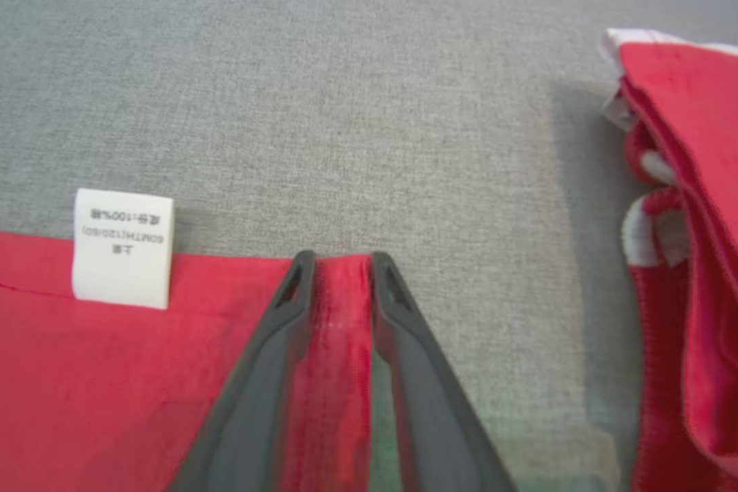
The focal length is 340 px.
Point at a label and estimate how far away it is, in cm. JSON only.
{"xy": [124, 221], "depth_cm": 8.8}
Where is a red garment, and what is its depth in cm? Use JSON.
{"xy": [66, 385], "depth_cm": 8.8}
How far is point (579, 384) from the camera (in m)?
0.100
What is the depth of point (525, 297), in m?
0.107
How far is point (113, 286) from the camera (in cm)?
9.3
